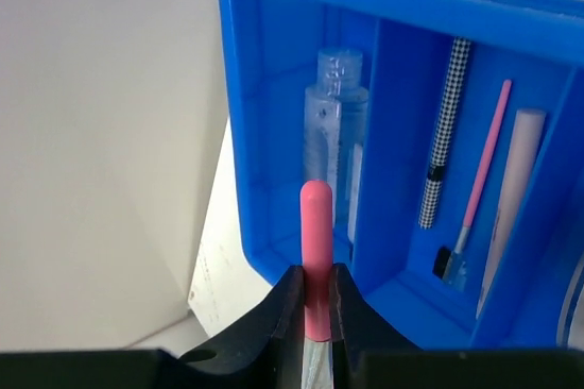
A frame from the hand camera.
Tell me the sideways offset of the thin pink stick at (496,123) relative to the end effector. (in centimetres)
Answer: Estimate: 8.6 centimetres right.
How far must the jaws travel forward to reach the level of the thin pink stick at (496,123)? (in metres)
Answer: Around 0.088 metres to go.
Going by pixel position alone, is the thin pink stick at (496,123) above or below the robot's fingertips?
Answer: In the camera image, the thin pink stick at (496,123) is above the robot's fingertips.
